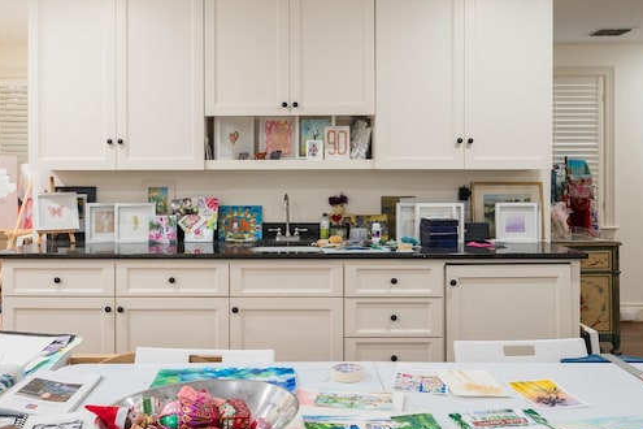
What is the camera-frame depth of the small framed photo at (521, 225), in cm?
345.1
